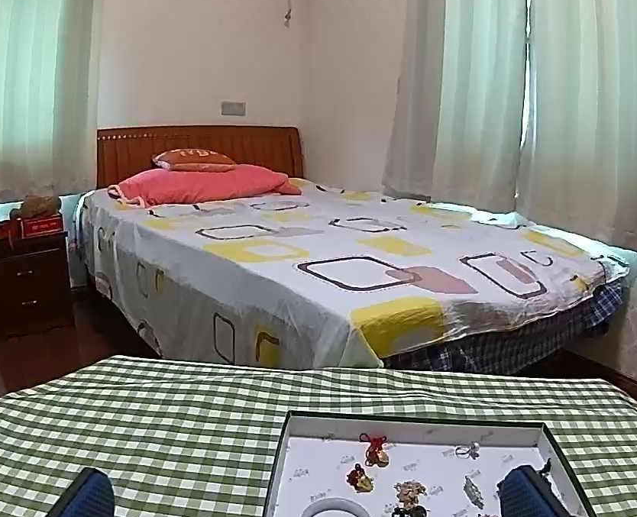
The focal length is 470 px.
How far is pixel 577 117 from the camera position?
5.422ft

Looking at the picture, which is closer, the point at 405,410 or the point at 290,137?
the point at 405,410

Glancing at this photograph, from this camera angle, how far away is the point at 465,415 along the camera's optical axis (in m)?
0.589

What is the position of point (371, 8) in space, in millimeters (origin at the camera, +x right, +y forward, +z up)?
(316, 2537, 1522)

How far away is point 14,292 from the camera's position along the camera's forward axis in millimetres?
1874

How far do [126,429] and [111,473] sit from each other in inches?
3.57

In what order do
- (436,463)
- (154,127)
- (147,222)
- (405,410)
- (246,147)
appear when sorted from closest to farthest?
(436,463)
(405,410)
(147,222)
(154,127)
(246,147)

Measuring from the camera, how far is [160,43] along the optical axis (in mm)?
2481

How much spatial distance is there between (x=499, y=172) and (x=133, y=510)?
196.9 centimetres

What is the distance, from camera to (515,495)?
3.75 inches

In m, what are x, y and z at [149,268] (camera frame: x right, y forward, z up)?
(-0.531, 1.422, -0.019)

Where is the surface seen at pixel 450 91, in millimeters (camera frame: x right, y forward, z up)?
(616, 2087, 813)

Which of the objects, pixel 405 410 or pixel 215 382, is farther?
pixel 215 382

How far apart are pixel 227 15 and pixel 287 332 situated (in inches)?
100.32

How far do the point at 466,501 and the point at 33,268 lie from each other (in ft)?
6.942

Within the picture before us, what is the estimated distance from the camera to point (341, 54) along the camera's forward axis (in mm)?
2778

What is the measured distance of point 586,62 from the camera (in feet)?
5.179

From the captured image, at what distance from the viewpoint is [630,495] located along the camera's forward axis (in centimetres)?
42.2

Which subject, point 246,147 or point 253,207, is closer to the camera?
point 253,207

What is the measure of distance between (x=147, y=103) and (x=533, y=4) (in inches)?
82.04

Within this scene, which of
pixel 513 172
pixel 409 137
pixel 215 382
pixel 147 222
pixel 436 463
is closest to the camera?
pixel 436 463

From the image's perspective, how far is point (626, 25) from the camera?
1388 millimetres

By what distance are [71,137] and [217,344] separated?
1709mm
